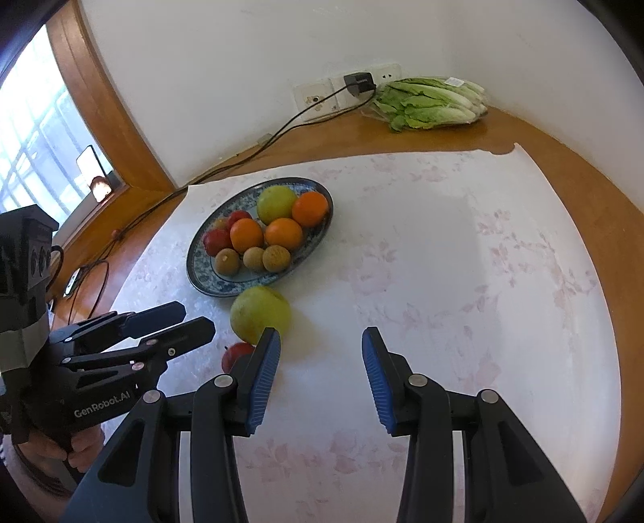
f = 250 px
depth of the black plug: 15.0 in.
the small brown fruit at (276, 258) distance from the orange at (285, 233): 1.0 in.
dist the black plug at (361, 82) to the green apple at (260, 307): 18.4 in.
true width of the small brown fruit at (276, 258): 1.0 in.
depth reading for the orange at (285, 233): 8.6 in.
